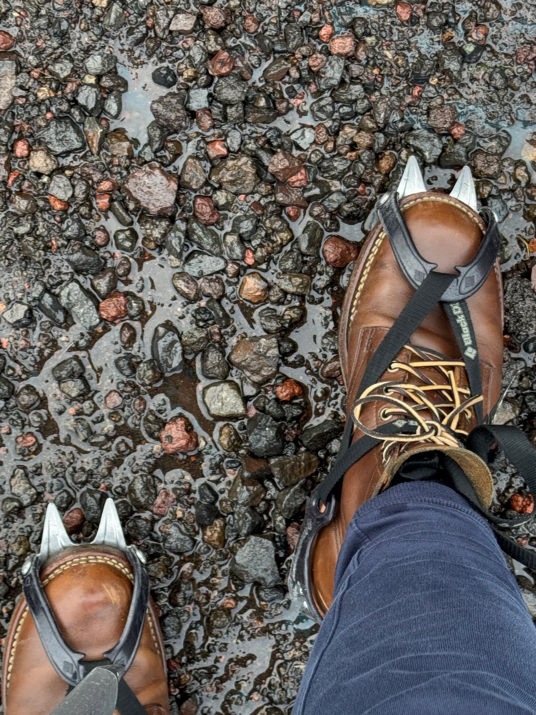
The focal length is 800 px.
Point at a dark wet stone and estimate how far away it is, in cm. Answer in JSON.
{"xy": [256, 562], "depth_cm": 57.4}
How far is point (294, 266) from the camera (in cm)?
57.9
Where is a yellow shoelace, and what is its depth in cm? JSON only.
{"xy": [421, 401], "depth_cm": 54.4}
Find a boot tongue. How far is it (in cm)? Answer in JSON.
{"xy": [436, 470], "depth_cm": 51.5}
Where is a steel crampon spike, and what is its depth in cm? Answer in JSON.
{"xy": [53, 534], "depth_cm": 55.6}
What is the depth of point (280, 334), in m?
0.583
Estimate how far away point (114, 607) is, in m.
0.550
